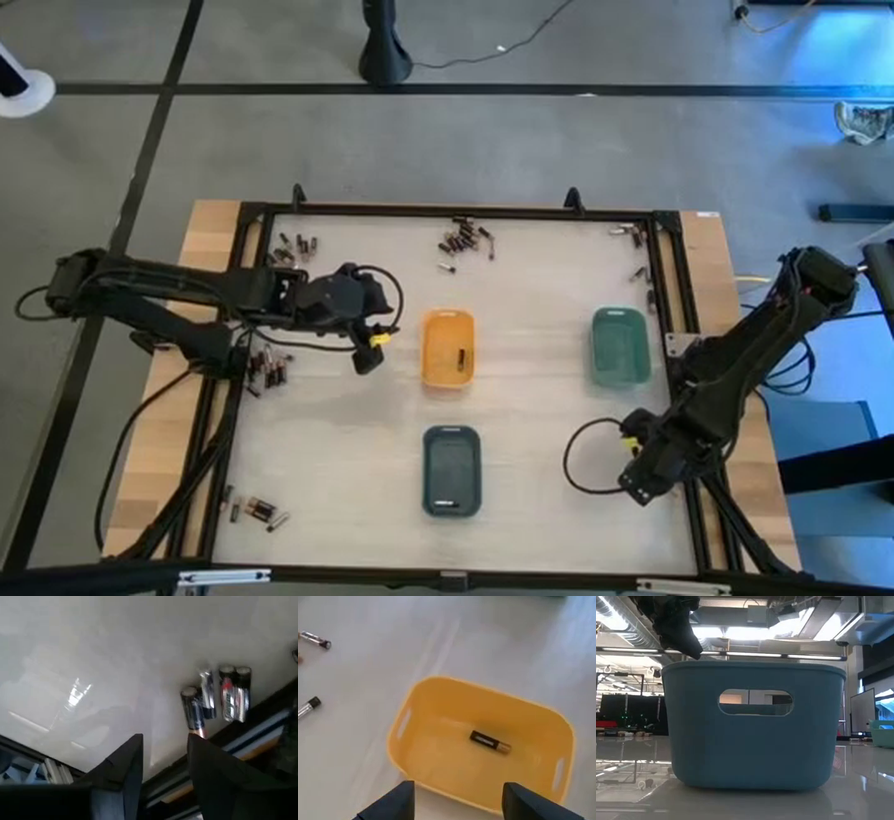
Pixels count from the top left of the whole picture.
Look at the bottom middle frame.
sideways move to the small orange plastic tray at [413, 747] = Left by 2.2 cm
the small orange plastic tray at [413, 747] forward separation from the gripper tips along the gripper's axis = 19.2 cm
